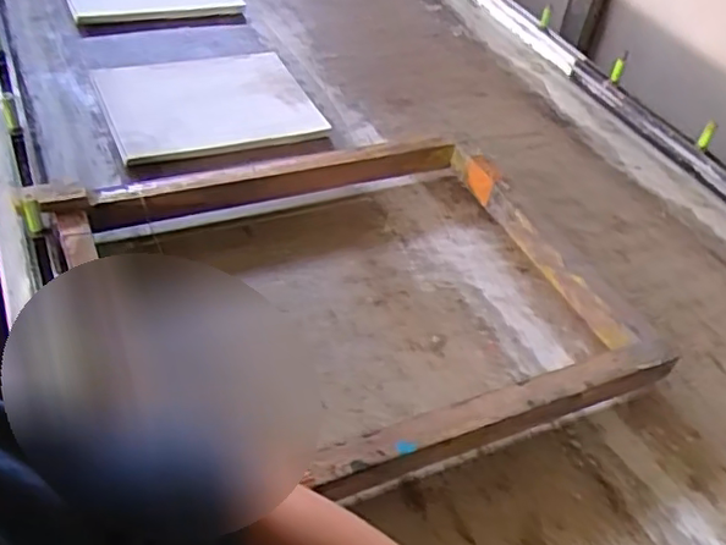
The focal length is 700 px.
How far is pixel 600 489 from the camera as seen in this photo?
602mm

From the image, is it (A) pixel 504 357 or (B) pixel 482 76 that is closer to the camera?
(A) pixel 504 357

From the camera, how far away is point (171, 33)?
1.12 metres

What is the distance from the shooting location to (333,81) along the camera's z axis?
1065mm

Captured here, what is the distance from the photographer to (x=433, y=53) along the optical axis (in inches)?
45.54

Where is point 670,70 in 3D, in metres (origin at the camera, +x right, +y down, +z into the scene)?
(0.574, -0.378, 1.307)

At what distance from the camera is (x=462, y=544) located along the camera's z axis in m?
0.56

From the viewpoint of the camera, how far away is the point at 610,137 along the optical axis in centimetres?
103.5

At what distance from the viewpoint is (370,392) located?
0.65 meters

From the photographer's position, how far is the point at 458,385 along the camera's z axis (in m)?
0.66

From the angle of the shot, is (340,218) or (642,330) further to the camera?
(340,218)

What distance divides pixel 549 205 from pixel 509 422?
37.0 centimetres

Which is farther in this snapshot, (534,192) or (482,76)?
(482,76)

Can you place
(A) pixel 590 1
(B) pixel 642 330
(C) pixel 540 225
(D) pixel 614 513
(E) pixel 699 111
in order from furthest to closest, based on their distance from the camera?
(A) pixel 590 1
(E) pixel 699 111
(C) pixel 540 225
(B) pixel 642 330
(D) pixel 614 513

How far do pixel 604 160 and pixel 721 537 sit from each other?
55.6cm

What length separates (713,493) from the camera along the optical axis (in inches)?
24.01

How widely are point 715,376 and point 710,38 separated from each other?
116.3 cm

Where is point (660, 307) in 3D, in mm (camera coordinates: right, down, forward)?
(329, 39, 774)

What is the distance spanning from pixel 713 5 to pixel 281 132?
3.648 feet

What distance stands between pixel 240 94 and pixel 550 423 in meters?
0.64

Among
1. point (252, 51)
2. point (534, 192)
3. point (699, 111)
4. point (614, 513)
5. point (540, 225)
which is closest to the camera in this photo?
point (614, 513)

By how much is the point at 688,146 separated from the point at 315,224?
550 millimetres

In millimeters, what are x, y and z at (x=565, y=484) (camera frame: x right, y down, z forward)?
(173, 181, 598)
